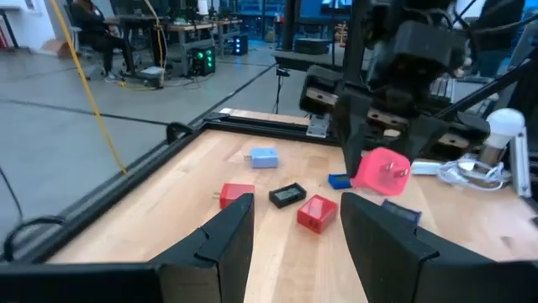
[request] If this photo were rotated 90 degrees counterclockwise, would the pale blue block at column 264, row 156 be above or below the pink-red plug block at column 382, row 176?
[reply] below
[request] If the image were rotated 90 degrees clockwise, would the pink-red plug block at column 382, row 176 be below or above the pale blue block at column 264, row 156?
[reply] below
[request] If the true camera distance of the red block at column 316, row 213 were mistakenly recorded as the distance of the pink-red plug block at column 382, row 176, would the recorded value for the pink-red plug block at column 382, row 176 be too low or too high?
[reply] too high
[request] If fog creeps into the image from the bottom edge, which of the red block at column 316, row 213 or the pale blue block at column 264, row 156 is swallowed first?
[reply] the red block
